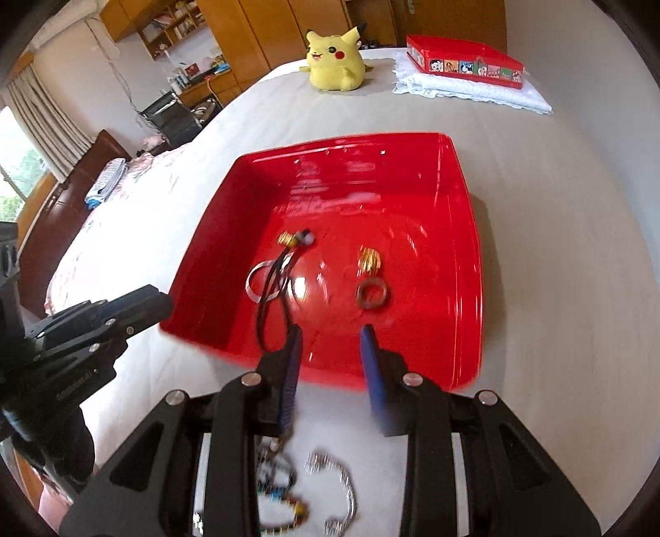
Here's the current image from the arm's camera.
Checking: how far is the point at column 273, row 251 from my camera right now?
0.277 m

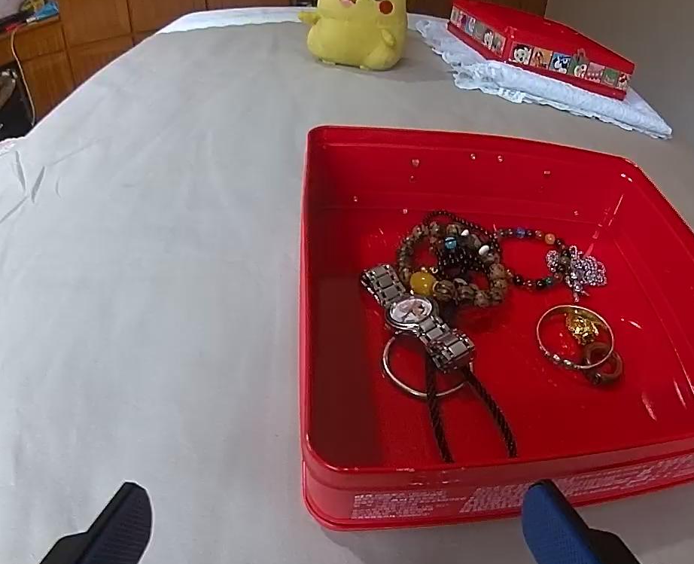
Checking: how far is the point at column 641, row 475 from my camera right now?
0.161 m

